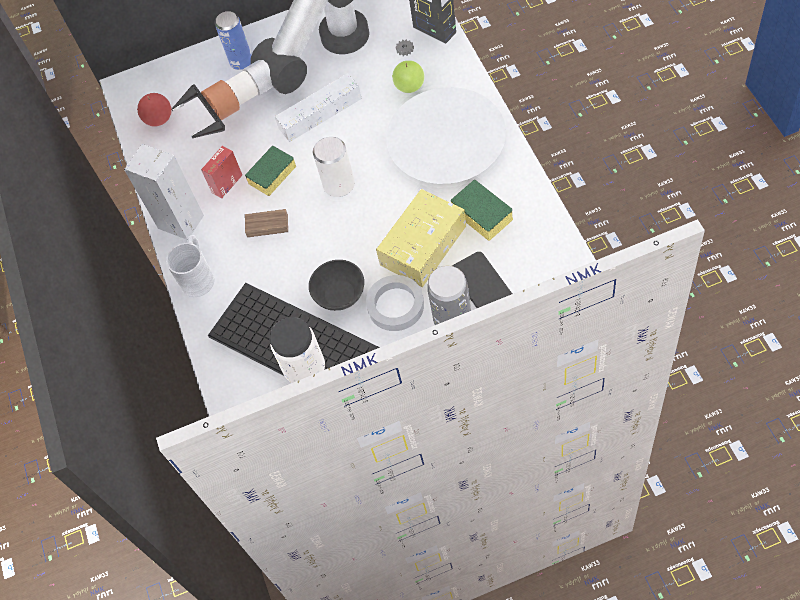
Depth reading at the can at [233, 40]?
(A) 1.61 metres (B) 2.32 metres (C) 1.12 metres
(B) 2.32 metres
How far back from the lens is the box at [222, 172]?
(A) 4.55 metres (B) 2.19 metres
(B) 2.19 metres
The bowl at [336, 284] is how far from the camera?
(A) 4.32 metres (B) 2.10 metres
(B) 2.10 metres
